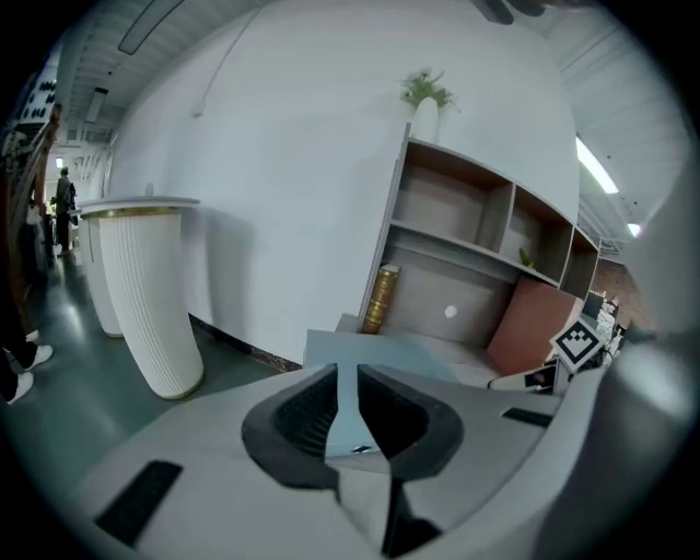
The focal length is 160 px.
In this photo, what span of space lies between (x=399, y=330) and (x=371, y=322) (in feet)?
0.663

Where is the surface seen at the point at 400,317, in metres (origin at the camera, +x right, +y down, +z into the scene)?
(0.192, 0.128, 0.572)

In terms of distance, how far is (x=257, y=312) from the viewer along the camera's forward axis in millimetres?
692

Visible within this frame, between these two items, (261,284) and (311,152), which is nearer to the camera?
(311,152)

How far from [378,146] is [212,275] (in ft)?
2.998

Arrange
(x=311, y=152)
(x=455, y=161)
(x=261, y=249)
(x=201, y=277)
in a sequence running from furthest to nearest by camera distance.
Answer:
(x=201, y=277), (x=261, y=249), (x=311, y=152), (x=455, y=161)

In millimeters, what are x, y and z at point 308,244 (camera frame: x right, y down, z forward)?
(-137, -135, 566)

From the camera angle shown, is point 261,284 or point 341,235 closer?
point 341,235

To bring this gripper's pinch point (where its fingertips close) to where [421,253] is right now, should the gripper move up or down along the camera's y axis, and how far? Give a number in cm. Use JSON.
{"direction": "up", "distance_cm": 14.7}

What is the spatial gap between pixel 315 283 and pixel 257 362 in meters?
0.582

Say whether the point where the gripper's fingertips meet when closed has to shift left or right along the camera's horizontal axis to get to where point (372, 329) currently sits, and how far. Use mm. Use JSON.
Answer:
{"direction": "right", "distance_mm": 57}

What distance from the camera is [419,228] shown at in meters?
0.364

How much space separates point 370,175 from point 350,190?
3.18 inches

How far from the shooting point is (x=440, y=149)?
0.977ft

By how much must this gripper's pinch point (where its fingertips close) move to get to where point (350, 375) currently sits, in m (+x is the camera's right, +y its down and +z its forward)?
(-0.003, 0.111, 0.157)

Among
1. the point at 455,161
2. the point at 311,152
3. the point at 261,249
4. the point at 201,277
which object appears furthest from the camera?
the point at 201,277

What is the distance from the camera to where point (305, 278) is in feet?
1.977

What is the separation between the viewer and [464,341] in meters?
0.557

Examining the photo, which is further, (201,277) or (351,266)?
(201,277)

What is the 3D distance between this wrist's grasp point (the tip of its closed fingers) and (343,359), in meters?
0.215

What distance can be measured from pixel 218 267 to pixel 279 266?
364mm

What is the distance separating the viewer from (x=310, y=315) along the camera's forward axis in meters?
0.643

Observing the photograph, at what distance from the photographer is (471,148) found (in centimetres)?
37.9

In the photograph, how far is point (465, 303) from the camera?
1.703 ft

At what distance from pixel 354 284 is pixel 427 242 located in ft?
0.909

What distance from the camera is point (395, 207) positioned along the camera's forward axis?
0.476m

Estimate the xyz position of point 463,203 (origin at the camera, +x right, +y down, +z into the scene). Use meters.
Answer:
(0.370, -0.253, 0.435)
